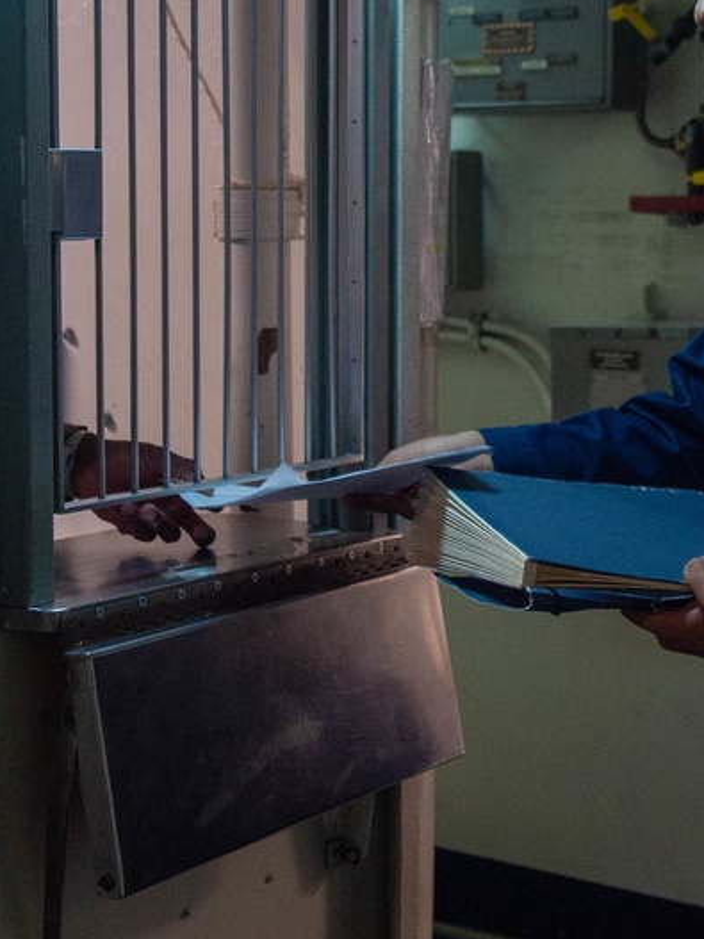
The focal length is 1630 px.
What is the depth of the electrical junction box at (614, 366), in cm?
325.2
